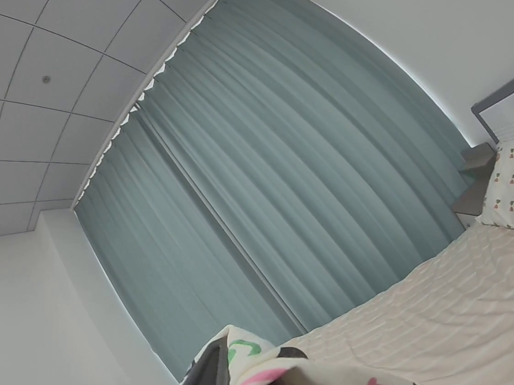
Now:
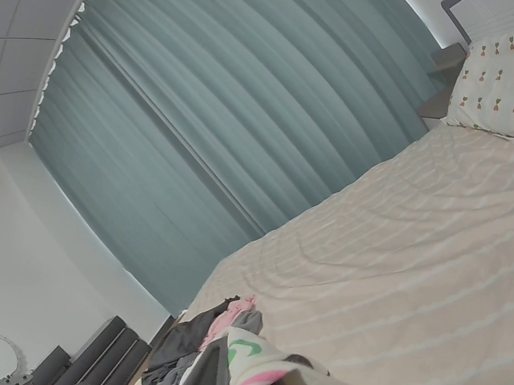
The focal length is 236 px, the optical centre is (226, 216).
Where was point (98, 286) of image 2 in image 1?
[124, 364]
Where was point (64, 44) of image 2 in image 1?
[122, 128]
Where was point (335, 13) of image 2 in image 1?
[375, 121]
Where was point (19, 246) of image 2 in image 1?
[49, 309]
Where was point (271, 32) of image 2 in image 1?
[318, 140]
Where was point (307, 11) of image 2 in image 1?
[350, 121]
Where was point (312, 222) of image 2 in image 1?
[360, 324]
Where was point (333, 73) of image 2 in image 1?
[374, 178]
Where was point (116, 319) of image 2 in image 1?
out of view
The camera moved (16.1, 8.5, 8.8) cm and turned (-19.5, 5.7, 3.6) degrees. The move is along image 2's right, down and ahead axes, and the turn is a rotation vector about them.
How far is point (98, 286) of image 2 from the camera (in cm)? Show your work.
Same point in image 1: (124, 364)
Lens distortion: too large to triangulate
Depth ≈ 226.9 cm
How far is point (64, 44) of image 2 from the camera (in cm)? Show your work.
Same point in image 1: (122, 128)
Lens distortion: too large to triangulate
Depth ≈ 165.5 cm
